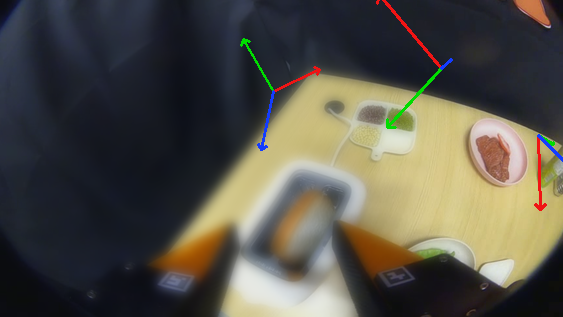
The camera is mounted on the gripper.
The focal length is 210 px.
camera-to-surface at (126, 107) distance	51.4 cm
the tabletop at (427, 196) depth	34.9 cm
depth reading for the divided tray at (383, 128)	44.8 cm
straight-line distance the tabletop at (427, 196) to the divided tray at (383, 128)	20.2 cm
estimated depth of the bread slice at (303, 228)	19.8 cm
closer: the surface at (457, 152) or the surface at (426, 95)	the surface at (457, 152)
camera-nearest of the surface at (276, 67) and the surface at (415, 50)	the surface at (415, 50)
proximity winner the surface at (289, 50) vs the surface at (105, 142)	the surface at (105, 142)
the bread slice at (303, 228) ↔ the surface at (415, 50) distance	64.6 cm
